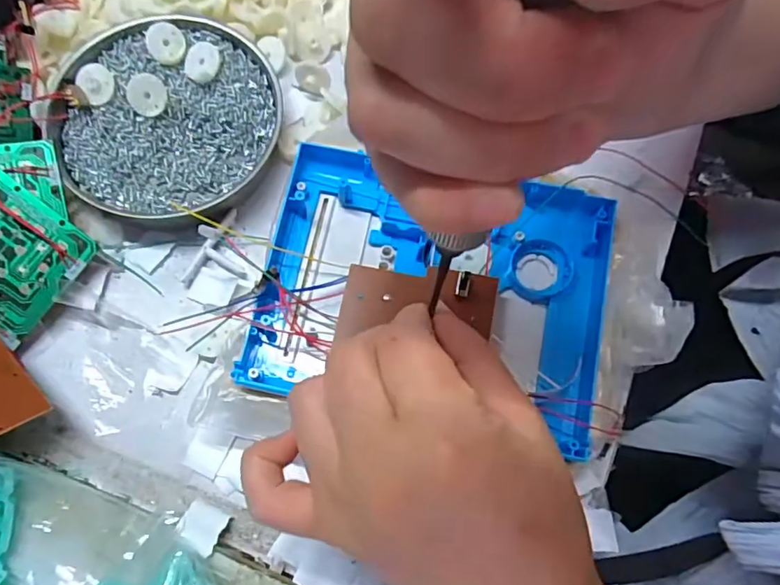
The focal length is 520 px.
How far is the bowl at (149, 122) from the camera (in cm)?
31.5
